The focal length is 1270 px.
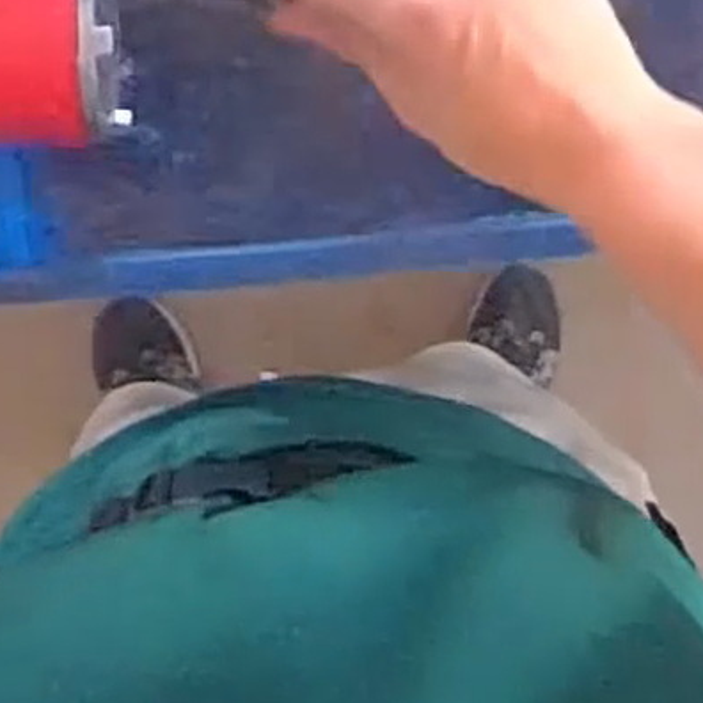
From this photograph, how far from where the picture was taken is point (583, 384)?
4.537ft

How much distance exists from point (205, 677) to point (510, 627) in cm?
8.9

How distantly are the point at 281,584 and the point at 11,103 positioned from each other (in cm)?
19.6

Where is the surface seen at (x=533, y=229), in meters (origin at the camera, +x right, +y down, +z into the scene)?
(0.072, -0.048, 0.491)

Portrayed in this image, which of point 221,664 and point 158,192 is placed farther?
point 158,192

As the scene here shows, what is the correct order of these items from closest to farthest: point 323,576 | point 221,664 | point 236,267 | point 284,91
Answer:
point 221,664 < point 323,576 < point 236,267 < point 284,91

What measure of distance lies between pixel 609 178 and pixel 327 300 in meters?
1.054

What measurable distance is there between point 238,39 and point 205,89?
0.027 metres

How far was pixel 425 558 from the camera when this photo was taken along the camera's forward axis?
412 millimetres

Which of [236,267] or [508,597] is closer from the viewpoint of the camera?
[508,597]

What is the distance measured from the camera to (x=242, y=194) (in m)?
0.583

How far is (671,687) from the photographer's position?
1.125ft

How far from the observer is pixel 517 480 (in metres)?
0.459

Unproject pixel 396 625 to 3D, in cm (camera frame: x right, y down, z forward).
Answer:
(1.4, 8.1, 38.2)

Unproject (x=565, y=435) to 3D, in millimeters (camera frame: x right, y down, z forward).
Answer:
(119, 47, 699)

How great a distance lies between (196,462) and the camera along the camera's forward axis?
0.520 metres

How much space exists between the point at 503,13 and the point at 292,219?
0.178 meters

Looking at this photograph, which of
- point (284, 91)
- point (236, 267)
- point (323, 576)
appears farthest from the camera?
point (284, 91)

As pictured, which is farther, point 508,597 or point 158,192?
point 158,192

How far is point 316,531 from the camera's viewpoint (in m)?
0.446

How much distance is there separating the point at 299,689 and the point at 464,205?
26.2cm

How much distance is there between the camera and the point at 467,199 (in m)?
0.557

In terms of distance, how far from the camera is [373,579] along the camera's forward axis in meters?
0.408
